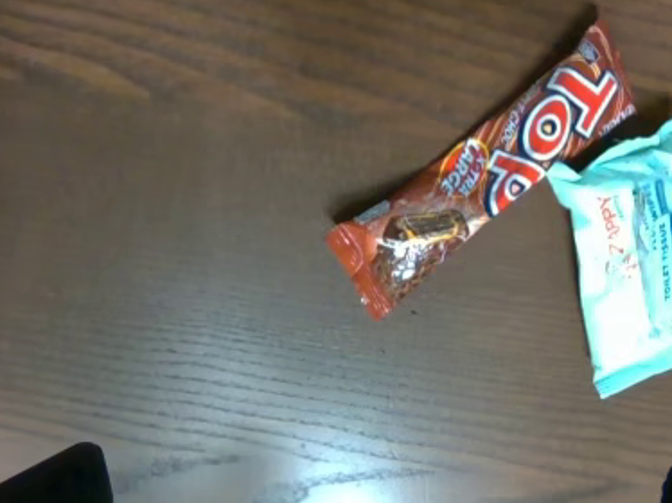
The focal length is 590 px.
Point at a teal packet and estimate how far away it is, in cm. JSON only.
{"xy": [636, 200], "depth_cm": 27.9}
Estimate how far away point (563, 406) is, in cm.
32.8
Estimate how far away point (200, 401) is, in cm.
30.8
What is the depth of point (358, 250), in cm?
28.4
